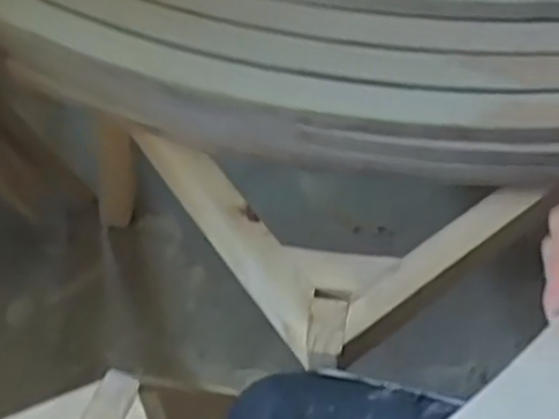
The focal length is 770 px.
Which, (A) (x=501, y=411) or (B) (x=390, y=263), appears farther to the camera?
(B) (x=390, y=263)

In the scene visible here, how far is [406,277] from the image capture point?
71.7 cm

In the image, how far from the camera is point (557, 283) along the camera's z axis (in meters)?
0.412

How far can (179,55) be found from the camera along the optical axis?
729 millimetres

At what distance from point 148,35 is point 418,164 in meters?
0.282

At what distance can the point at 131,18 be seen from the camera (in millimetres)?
759

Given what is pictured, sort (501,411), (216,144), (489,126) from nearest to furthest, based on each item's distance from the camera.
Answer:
(501,411) < (489,126) < (216,144)

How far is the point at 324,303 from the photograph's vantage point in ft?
2.333

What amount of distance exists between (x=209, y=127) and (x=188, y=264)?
44.8 centimetres

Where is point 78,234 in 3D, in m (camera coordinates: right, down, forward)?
(-0.289, 0.036, 1.182)

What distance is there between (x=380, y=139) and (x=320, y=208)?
18.14 inches

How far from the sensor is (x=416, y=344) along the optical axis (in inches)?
41.16

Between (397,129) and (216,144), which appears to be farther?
(216,144)

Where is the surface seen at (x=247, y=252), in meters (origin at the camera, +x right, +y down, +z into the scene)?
(-0.029, 0.041, 0.748)

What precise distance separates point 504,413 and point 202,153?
500 millimetres

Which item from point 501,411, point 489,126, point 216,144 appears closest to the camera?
point 501,411

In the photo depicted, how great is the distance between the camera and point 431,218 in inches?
45.01

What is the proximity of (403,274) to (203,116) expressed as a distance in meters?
0.240

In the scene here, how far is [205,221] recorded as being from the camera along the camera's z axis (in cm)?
77.5

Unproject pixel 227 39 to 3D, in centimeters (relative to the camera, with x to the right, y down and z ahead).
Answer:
(-4.6, -15.8, 73.0)

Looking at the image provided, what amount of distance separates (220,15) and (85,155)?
1.548 ft

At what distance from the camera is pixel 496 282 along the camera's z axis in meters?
1.036

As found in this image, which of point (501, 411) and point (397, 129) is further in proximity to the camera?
point (397, 129)
